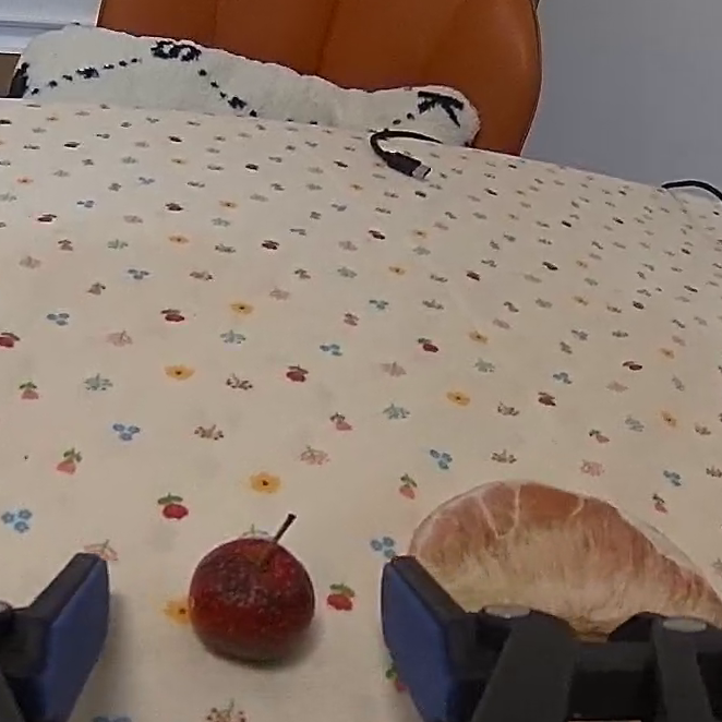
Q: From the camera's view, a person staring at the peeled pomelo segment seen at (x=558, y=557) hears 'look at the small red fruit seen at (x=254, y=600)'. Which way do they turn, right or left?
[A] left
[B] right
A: A
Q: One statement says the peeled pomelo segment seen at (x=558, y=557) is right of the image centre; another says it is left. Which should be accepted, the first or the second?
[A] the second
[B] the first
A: B
